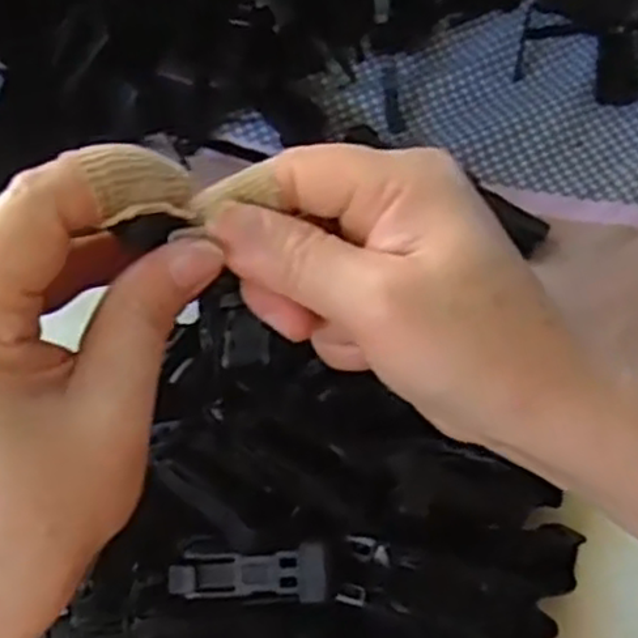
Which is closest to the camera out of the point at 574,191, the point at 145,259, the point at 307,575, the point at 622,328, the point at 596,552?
the point at 145,259

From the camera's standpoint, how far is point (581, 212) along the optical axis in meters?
0.380

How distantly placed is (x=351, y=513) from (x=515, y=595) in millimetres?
56

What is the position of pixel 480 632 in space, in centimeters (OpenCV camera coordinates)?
(4.7, 9.0, 25.4)

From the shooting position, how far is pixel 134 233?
0.721 ft

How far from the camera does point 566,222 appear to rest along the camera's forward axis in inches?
14.71

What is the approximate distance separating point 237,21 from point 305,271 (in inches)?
7.71

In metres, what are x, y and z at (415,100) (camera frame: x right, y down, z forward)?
(0.047, -0.106, 0.416)

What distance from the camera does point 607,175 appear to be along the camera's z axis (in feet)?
1.284

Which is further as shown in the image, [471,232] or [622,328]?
[622,328]

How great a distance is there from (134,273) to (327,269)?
4.8 centimetres

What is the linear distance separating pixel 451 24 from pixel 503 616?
291mm

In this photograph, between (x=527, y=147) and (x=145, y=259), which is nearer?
(x=145, y=259)

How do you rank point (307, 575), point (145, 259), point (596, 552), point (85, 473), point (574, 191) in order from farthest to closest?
point (574, 191)
point (596, 552)
point (307, 575)
point (145, 259)
point (85, 473)

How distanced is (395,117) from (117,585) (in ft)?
0.802

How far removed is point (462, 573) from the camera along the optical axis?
25.4cm

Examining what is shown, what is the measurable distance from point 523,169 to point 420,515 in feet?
0.653

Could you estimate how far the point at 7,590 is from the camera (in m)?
0.204

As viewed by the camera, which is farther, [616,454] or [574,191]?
[574,191]

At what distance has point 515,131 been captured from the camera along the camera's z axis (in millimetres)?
407

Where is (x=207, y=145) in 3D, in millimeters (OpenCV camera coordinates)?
(-52, -81, 402)

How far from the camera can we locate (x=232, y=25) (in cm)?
37.4

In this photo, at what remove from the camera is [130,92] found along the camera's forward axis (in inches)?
14.43
